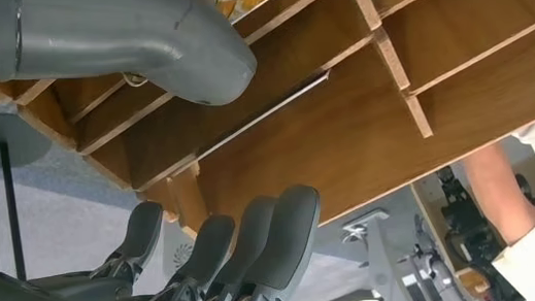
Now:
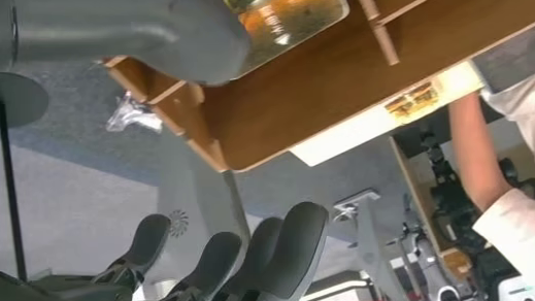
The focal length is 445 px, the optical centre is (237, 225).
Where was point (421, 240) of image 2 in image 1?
[435, 262]
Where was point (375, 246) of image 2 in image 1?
[387, 266]
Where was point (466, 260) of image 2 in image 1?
[483, 280]
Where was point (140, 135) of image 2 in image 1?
hidden
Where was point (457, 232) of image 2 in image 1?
[472, 252]
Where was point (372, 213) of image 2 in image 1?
[382, 233]
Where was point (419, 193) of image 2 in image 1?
[430, 214]
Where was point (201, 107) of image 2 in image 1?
[199, 185]
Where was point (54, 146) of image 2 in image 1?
[58, 183]
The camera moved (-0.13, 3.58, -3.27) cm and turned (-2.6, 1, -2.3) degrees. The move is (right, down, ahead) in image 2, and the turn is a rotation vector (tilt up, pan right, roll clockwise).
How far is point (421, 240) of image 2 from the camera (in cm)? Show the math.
Match in image 1: (435, 262)
Lens distortion: small
With the camera's turn undone = (435, 262) rotated by (2.6, -1, 2.3) degrees = (424, 249)
Shift in y = 249 - 240 = 9 px, too small to triangulate
Estimated depth ≈ 209.5 cm
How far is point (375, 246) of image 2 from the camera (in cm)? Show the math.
Match in image 1: (387, 266)
Lens distortion: small
With the camera's turn undone = (387, 266) rotated by (2.6, -1, 2.3) degrees = (377, 251)
Shift in y = 251 - 246 = 5 px, too small to triangulate
Estimated depth ≈ 349.8 cm
